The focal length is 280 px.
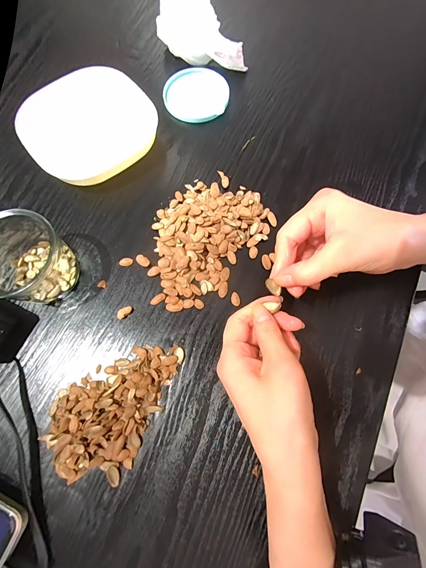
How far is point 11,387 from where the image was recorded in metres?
0.26

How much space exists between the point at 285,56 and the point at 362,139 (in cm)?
16.0

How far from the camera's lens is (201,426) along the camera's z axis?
0.25 metres

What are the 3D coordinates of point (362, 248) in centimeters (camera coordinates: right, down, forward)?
(10.7, -2.5, 19.7)

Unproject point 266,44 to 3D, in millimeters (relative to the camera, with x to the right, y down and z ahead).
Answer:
(72, -324, 375)

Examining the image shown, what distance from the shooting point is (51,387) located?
0.26 meters

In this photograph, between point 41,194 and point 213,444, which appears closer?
point 213,444

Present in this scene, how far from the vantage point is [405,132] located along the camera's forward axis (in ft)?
1.09

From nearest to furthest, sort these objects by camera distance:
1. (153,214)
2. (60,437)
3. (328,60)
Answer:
(60,437)
(153,214)
(328,60)

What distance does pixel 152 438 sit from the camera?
243 mm

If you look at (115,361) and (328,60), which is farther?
(328,60)

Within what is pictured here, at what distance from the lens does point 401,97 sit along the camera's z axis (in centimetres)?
34.7

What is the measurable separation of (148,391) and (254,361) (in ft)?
0.35

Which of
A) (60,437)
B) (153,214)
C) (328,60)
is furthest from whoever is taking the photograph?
(328,60)

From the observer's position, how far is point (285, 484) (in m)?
0.17

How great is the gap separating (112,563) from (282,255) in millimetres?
280

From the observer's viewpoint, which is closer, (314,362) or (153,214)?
(314,362)

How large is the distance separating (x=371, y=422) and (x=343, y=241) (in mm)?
166

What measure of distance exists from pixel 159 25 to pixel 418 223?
0.39 meters

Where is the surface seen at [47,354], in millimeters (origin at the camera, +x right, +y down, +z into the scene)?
(-160, 68, 265)

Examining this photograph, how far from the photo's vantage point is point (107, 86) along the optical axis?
32.3 centimetres

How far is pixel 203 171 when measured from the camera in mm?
320

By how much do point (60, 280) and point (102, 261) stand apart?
4.4cm
